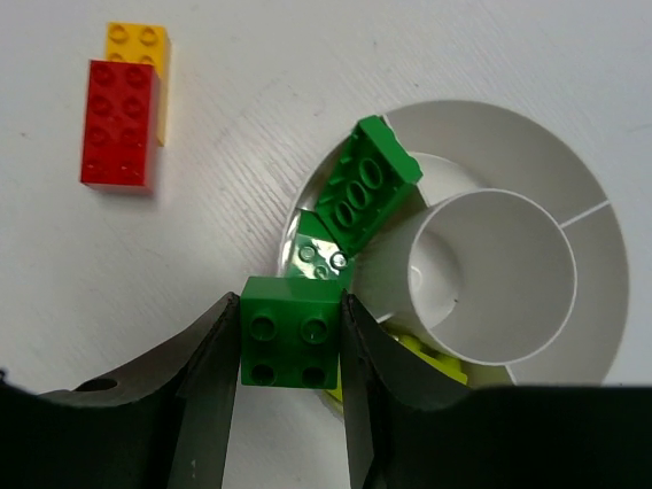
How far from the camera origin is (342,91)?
0.281 m

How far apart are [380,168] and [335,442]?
168 millimetres

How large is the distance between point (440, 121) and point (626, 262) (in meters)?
0.099

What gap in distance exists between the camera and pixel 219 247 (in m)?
0.261

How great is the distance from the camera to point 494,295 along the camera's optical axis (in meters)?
0.204

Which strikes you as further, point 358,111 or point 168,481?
point 358,111

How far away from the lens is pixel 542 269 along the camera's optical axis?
0.567 ft

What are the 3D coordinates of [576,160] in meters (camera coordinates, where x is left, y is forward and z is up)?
(-0.107, 0.195, 0.036)

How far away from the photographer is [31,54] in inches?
10.08

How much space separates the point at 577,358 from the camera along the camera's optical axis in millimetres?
202

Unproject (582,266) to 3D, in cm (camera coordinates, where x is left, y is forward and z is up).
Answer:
(-12.1, 21.5, -1.1)

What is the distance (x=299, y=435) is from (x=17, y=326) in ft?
0.557

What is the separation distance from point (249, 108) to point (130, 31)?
0.076m

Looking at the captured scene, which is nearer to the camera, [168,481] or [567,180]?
[168,481]

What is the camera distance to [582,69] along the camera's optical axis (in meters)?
0.307

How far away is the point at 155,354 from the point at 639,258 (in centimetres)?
31.9

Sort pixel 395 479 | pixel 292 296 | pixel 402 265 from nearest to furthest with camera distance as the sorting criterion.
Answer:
pixel 395 479 → pixel 292 296 → pixel 402 265

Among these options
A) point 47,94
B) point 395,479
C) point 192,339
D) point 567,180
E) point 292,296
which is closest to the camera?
point 395,479

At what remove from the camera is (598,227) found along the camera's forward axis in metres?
0.200

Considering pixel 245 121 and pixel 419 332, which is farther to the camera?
pixel 245 121

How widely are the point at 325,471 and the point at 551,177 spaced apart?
199 millimetres

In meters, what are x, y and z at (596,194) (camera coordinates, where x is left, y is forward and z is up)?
(-0.116, 0.195, 0.021)

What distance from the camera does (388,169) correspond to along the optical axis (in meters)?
0.175
